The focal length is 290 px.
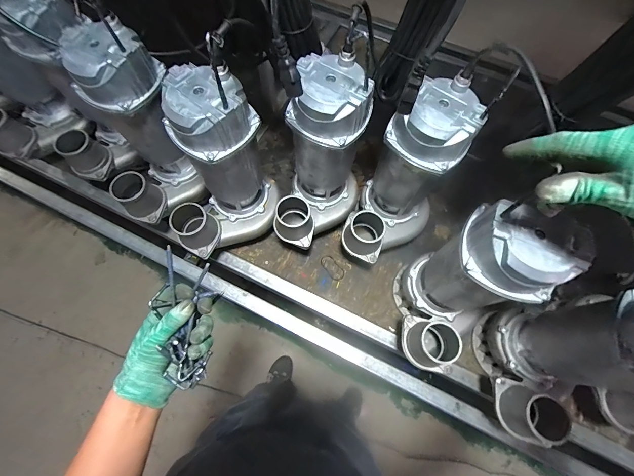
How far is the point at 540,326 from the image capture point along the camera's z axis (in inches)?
20.11

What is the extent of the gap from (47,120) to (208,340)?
2.617ft

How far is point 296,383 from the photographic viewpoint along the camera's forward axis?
4.365ft

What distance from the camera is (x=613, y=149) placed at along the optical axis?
237 millimetres

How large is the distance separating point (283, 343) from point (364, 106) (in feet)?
3.99

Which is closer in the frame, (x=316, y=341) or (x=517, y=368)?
(x=517, y=368)

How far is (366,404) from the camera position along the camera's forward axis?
1.32 m

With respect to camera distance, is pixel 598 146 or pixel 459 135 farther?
pixel 459 135

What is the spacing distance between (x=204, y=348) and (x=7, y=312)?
210.8 centimetres

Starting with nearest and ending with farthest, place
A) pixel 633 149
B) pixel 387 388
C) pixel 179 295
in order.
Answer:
pixel 633 149 → pixel 179 295 → pixel 387 388

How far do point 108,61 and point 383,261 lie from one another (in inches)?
25.59

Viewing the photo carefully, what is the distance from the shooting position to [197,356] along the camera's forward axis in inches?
14.80

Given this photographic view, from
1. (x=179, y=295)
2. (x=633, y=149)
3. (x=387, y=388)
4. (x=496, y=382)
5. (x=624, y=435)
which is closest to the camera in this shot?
(x=633, y=149)

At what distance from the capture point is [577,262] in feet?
1.11

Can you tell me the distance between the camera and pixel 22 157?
703mm

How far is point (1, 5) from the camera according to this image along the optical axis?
449 mm

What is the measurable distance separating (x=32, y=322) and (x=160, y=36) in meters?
1.95

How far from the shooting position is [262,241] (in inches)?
28.88

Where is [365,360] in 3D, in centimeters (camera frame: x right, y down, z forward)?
(11.2, 28.2, 66.1)

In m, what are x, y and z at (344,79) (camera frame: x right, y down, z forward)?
(0.041, -0.234, 0.426)

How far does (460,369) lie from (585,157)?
551 millimetres

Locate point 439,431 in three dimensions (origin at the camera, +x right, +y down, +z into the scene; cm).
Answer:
(54.9, 86.7, 129.0)

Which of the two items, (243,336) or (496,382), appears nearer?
(496,382)
